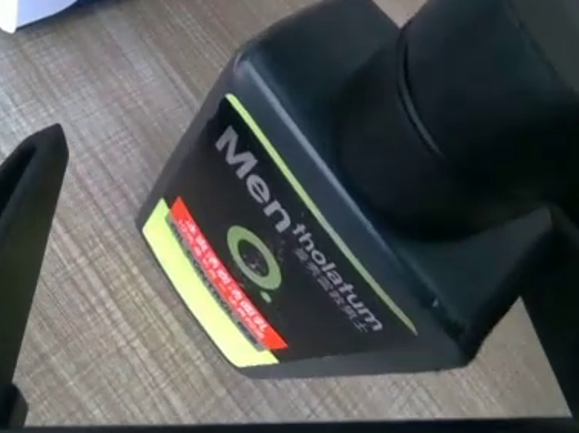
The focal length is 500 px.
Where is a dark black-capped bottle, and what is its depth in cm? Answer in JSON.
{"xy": [387, 145], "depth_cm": 7.3}
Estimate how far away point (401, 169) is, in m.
0.073
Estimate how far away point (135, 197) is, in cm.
17.8
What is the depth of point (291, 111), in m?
0.083
